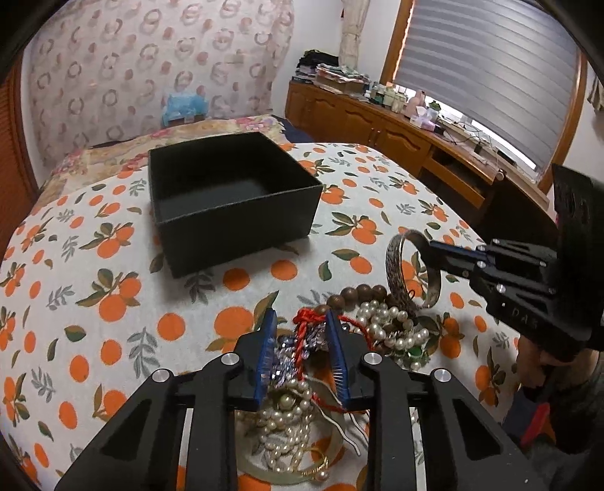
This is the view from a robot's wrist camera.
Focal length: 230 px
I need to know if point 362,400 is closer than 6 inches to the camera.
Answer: Yes
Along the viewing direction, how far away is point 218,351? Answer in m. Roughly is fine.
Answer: 0.13 meters
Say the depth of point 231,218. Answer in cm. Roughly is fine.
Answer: 15 centimeters
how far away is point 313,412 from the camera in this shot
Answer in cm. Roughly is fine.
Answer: 12 centimeters
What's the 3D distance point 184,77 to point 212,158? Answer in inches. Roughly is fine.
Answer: 75 inches
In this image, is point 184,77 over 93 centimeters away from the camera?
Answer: Yes
